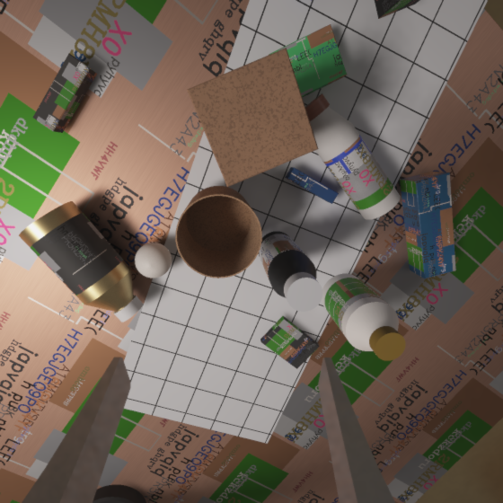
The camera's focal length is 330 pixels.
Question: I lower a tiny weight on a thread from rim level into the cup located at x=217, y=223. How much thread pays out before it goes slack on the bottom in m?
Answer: 0.086

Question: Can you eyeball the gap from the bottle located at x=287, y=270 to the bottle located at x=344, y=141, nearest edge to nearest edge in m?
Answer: 0.079

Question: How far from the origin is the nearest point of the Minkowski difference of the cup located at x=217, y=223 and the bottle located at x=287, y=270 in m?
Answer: 0.017

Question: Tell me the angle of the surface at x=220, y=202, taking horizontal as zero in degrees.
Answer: 0

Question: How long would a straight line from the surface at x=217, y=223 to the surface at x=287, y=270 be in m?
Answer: 0.126

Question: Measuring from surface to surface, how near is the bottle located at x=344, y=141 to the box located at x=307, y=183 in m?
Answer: 0.006

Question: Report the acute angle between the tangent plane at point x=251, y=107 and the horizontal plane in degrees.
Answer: 0

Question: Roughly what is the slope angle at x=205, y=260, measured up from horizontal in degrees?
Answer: 90

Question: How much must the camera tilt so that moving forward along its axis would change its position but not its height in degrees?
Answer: 73

